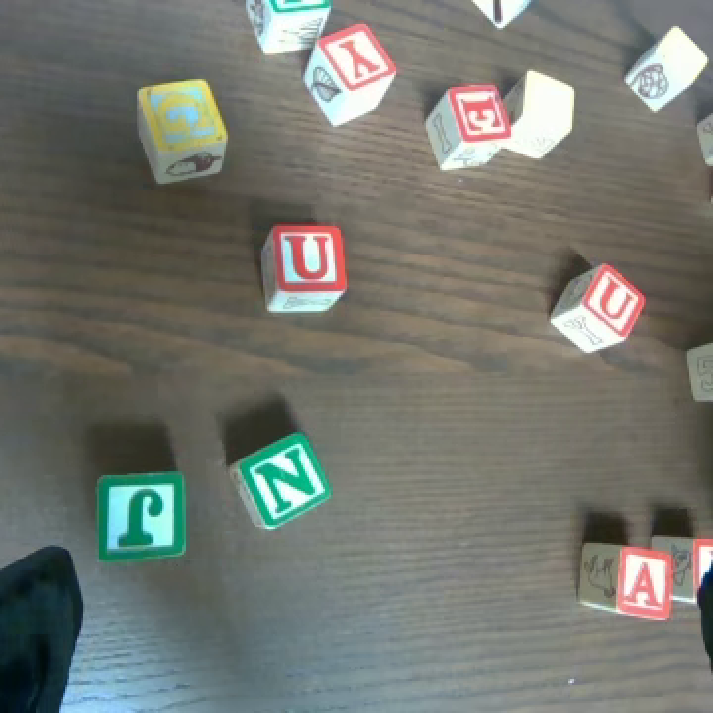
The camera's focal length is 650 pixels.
- the cube at (351,70) lateral side relative to the gripper: left
- finger-to-red-edged block at (646,567) gap (centimeters): 24.8
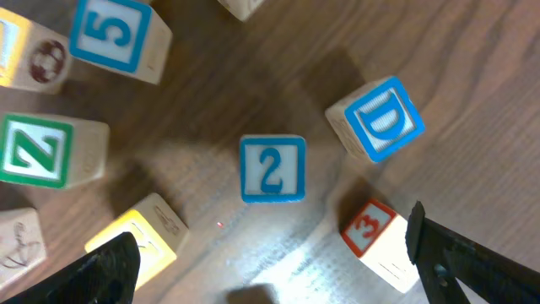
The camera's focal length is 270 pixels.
- the red-edged block at (374,233) lateral side relative to the gripper: right
- finger-to-cube at (272,153) gap (centimeters): 4.6
